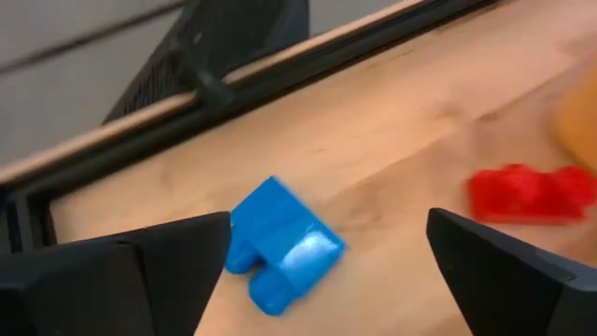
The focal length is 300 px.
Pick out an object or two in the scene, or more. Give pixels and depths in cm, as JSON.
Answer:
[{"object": "red block", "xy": [527, 194], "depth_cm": 17.8}, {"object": "blue block", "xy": [279, 245], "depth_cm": 16.9}]

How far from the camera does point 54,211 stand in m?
0.212

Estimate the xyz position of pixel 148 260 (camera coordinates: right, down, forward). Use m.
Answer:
(-0.032, 0.019, 0.063)

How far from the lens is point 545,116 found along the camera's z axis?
0.771 ft

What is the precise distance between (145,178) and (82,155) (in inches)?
1.73

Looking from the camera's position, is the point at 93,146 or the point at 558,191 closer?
the point at 558,191

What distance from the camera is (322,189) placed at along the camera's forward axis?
0.216 m

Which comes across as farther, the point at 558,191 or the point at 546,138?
the point at 546,138

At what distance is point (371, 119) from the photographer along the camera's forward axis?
23.8 centimetres

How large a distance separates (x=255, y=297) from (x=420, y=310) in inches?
3.97

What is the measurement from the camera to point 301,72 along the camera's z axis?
0.241m

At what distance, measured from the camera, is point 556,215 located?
0.608 feet

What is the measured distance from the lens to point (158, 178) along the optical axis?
0.726 feet

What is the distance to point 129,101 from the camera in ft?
0.731

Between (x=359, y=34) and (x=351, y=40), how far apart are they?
11mm

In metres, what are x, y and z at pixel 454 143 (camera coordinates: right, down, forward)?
(0.116, -0.021, 0.228)

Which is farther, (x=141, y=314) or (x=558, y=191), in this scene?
(x=558, y=191)

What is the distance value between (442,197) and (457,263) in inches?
5.29
